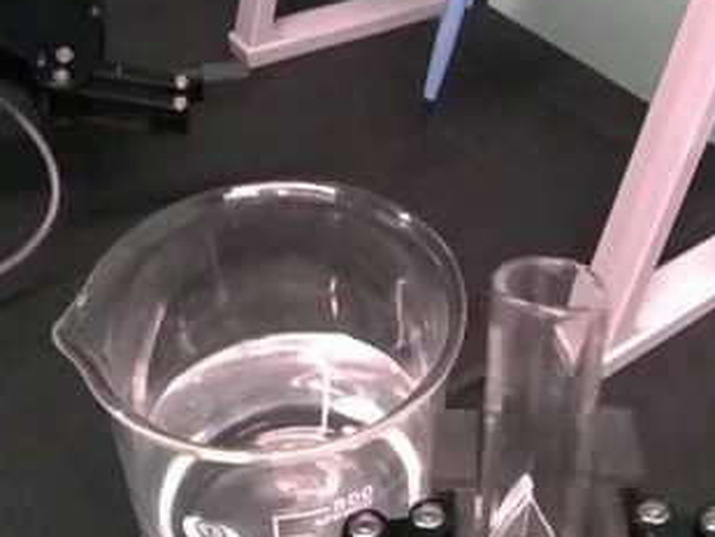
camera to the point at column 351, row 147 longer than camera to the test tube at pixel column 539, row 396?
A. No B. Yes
B. Yes
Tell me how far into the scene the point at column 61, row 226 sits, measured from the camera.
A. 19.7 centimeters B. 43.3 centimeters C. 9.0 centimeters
B. 43.3 centimeters
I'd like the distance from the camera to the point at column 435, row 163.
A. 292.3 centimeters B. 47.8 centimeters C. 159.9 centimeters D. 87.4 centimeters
B. 47.8 centimeters
